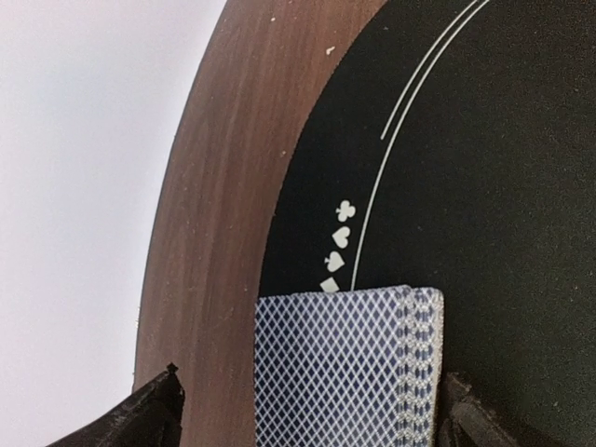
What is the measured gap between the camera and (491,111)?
0.100 metres

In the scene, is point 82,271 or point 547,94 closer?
point 547,94

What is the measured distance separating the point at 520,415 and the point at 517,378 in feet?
0.044

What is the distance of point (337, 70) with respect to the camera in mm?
151

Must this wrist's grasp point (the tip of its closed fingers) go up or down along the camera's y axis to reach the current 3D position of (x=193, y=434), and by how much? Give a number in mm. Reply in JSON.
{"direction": "down", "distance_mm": 83}

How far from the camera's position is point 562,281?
7.7 centimetres

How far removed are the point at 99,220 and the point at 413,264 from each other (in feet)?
0.823

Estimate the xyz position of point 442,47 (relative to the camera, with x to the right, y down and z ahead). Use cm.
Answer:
(6.2, -8.4, 11.6)

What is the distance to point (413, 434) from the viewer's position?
81mm

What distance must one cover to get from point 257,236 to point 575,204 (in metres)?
0.146

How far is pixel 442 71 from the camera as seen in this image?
0.115 m

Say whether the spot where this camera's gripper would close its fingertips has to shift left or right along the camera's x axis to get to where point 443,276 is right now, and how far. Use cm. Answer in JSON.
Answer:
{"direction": "right", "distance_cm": 4.7}

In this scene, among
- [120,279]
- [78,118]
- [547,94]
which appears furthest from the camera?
[120,279]

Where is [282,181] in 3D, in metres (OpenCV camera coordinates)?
(-0.012, -0.027, 0.163)

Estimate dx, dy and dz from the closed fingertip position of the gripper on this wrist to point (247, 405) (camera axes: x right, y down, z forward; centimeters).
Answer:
(-3.3, 3.9, 5.6)

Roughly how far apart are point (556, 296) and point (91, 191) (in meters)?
0.308

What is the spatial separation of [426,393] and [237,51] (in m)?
0.266

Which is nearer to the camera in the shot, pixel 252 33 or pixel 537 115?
pixel 537 115

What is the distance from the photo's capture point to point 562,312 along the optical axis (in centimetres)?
7.5

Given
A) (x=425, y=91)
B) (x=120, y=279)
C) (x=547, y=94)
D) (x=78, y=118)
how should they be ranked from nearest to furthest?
1. (x=547, y=94)
2. (x=425, y=91)
3. (x=78, y=118)
4. (x=120, y=279)

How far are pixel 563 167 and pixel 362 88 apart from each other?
9.7 centimetres

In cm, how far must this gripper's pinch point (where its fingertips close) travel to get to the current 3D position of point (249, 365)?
6.9

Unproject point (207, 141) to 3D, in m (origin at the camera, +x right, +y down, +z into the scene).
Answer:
(-0.075, -0.069, 0.222)

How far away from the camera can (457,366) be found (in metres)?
0.092

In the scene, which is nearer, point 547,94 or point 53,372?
point 547,94

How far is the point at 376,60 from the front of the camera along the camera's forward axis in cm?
13.7

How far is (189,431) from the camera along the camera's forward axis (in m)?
0.176
